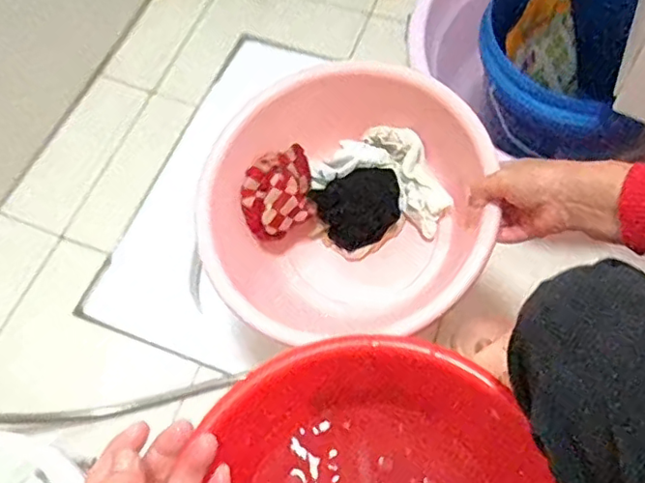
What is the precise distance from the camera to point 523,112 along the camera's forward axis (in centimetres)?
68.7

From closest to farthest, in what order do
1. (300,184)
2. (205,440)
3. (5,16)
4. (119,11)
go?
(205,440) < (300,184) < (5,16) < (119,11)

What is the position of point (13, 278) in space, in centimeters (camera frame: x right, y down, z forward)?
(-45.5, 5.5, 89.1)

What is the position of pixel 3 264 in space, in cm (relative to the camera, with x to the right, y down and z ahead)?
(-47.4, 3.4, 90.1)

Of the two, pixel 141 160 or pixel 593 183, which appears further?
pixel 141 160

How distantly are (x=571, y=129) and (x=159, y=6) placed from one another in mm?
772

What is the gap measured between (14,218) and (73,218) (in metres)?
0.086

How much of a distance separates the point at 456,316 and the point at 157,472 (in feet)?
1.731

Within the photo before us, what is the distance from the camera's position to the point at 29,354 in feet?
2.729

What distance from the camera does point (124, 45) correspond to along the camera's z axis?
1044 millimetres

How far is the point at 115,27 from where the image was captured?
40.74 inches

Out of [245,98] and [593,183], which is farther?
[245,98]

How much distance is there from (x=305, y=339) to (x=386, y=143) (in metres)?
0.231

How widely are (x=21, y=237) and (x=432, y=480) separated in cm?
69.6

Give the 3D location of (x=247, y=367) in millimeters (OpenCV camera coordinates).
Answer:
(-103, 174, 810)

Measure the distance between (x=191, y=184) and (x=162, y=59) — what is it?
11.57 inches

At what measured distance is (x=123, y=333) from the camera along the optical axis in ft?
2.757

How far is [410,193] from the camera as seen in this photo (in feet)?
2.035

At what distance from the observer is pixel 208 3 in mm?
1085

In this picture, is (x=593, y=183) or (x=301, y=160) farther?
(x=301, y=160)

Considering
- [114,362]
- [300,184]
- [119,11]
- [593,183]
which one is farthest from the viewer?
[119,11]

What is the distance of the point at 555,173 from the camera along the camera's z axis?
45.8cm

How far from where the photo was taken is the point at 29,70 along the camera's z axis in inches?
37.86
